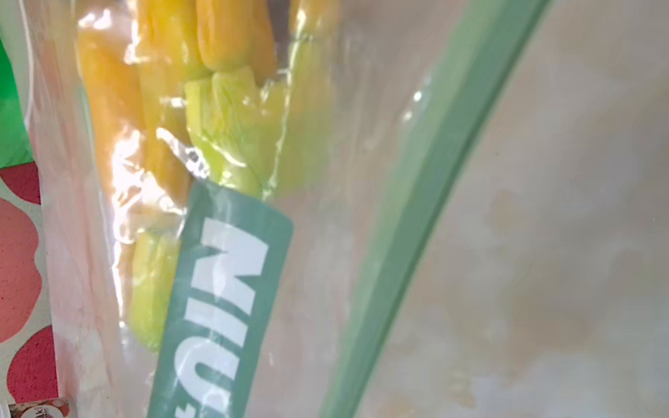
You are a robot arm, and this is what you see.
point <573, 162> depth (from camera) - 11.9 centimetres
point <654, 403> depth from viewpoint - 10.9 centimetres
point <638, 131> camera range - 11.0 centimetres
